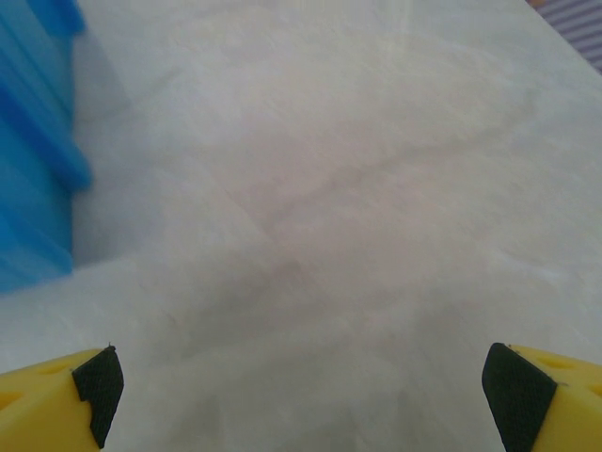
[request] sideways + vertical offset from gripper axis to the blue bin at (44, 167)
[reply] 0.109 m left, then 0.027 m up
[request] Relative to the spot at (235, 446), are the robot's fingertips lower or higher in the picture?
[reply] higher
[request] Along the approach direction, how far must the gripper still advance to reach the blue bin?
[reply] 0.083 m
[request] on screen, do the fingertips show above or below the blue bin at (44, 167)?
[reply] below
